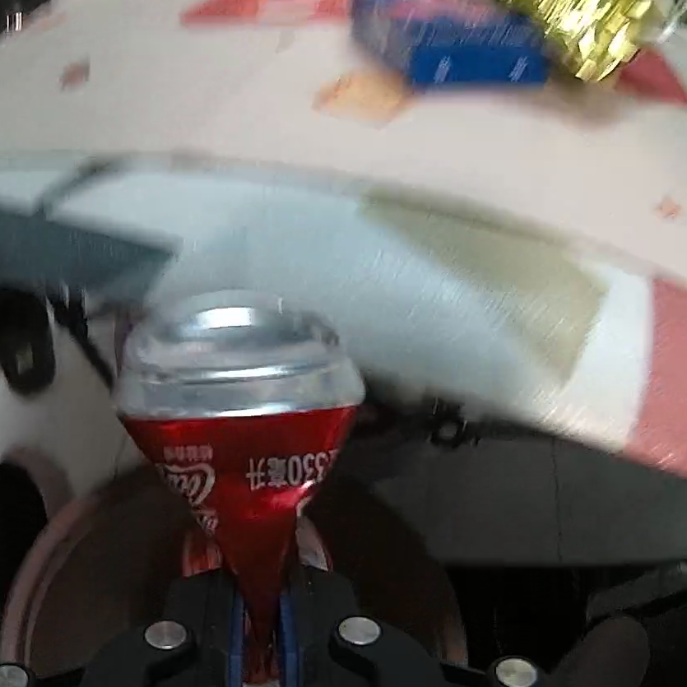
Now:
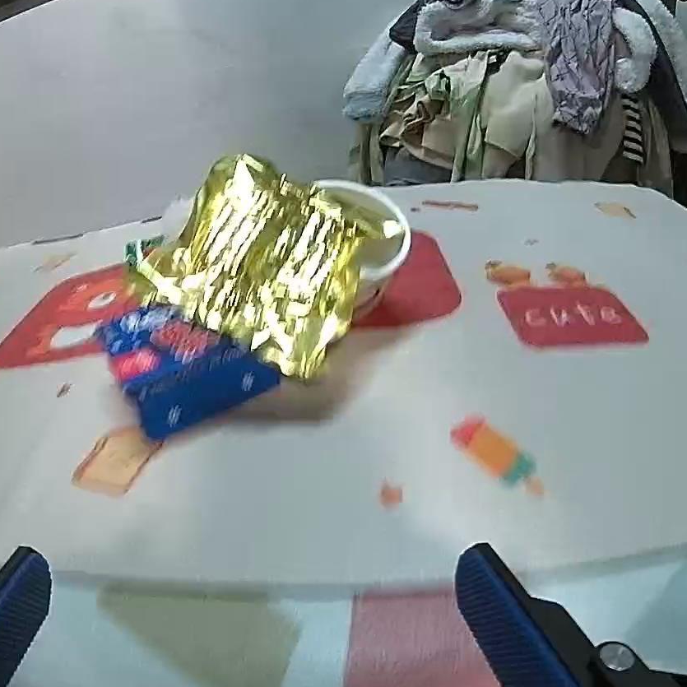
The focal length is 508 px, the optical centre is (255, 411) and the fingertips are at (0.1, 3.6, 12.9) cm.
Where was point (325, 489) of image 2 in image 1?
[608, 180]
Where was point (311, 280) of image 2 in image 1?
[593, 12]
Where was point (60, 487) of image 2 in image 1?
[295, 109]
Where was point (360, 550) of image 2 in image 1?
[650, 241]
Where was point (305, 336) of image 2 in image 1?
[598, 44]
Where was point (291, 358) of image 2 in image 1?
[587, 56]
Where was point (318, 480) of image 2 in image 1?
[599, 171]
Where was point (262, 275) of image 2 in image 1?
out of view
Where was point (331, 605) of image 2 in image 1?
[632, 279]
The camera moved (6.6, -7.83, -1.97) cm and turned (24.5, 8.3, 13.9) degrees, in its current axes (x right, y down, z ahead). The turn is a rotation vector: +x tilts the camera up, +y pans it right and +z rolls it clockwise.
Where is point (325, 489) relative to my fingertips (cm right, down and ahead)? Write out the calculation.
In image 1: (608, 180)
Lens distortion: too large to triangulate
Estimated depth ~ 21.3 cm
Right of the camera = (x - centre x) * depth / focal length = (325 - 255) * 21.3 / 508 = 2.9 cm
Down from the camera = (y - centre y) * depth / focal length = (489 - 411) * 21.3 / 508 = 3.3 cm
Offset = (right, down, depth) - fingertips = (2.9, 3.3, 21.3) - (0.1, 3.6, 12.9) = (2.8, -0.3, 8.4) cm
Between the fingers? no
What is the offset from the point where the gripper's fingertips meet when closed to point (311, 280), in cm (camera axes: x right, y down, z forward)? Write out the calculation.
In image 1: (593, 12)
Lens distortion: too large to triangulate
Estimated depth ~ 25.3 cm
Right of the camera ~ 2.9 cm
Down from the camera ~ -6.7 cm
Offset = (right, down, depth) - fingertips = (2.9, -6.7, 25.3) - (0.1, 3.6, 12.9) = (2.8, -10.3, 12.4) cm
Between the fingers? no
